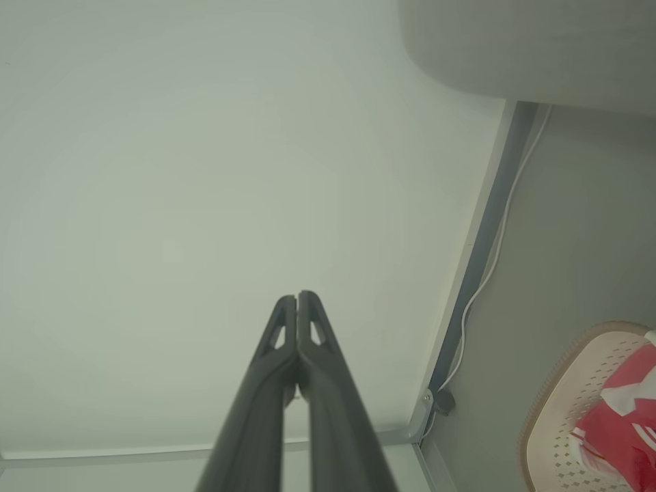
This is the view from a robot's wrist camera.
Query: The basket near (568, 368) is how far from the camera, in m? Tell me briefly.
Result: Relative to the camera, the basket near (568, 368) sits at a depth of 0.428 meters.
Query: Estimate the camera's range to the surface at (77, 165). (Unit: m) Tell me briefly.
Result: The surface at (77, 165) lies at roughly 0.559 meters from the camera.
Query: I wonder if the surface at (424, 170) is further away from the camera than the surface at (254, 149). Write 1 for yes and 0 for no.
Result: 1
Query: How far into the scene is the surface at (387, 175), counting from the camera, in m? Tell me briefly.
Result: The camera is separated from the surface at (387, 175) by 0.698 meters.
Query: What is the distance between the camera and the surface at (444, 411), in m? Tell me briefly.
Result: The range from the camera to the surface at (444, 411) is 0.931 meters.
Query: Can you tell how far the surface at (417, 46) is from the camera, in m? Tell me briefly.
Result: The surface at (417, 46) has a depth from the camera of 0.399 meters.
